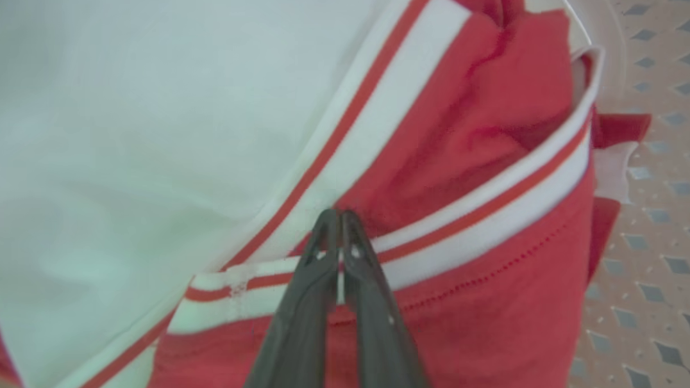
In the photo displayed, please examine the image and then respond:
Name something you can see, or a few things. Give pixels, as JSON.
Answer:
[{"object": "clothing", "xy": [490, 124]}]

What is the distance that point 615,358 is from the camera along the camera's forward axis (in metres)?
0.097

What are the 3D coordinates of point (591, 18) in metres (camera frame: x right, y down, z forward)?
(0.099, -0.071, 0.124)

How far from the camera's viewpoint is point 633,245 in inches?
4.23

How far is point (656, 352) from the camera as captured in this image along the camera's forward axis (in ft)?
0.294

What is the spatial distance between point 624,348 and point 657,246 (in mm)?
36

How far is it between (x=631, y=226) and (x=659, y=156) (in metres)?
0.027

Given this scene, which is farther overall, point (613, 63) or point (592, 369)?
point (613, 63)

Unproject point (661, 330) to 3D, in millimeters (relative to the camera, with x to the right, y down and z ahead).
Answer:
(99, 43, 91)

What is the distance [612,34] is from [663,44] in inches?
0.72

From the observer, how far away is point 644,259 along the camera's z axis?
103 millimetres

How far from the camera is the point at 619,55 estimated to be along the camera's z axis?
12.2 cm

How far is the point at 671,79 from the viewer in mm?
109

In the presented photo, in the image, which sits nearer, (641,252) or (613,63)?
(641,252)

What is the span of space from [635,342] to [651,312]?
0.44 inches

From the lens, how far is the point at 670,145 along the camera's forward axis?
0.355ft

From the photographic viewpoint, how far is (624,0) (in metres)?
0.111
